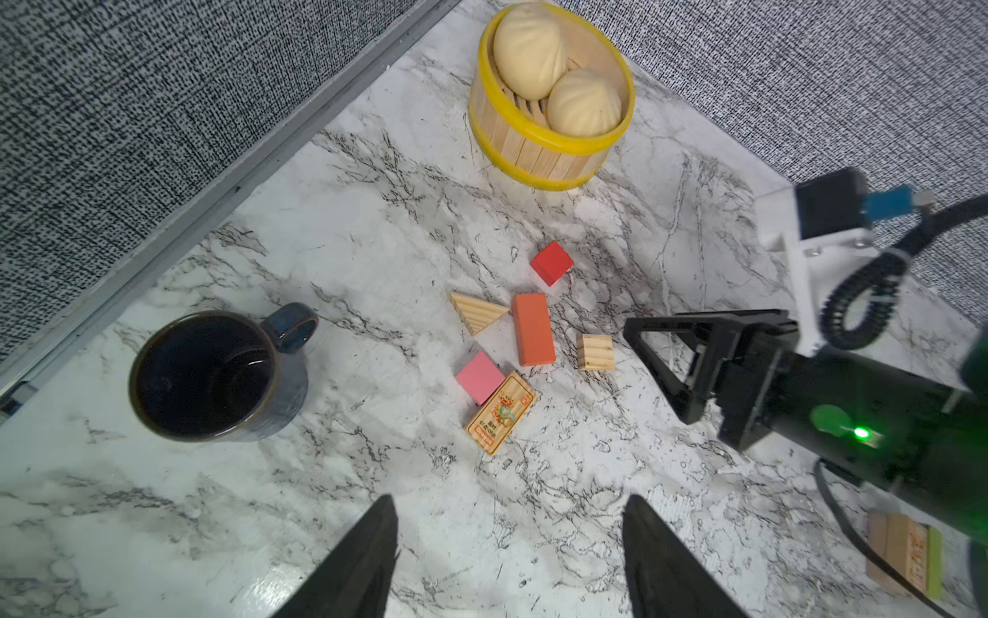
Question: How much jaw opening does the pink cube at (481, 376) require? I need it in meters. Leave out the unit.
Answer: 0.030

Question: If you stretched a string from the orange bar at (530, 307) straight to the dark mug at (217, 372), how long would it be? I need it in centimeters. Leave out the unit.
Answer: 23.2

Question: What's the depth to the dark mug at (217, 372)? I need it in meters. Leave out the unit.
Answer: 0.228

